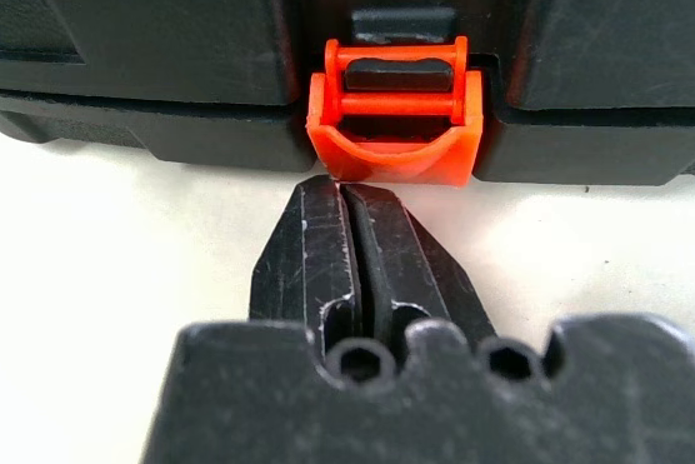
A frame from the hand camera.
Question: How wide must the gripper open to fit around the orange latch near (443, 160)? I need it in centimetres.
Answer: 2.6

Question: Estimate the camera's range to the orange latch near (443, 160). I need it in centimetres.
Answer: 7.8

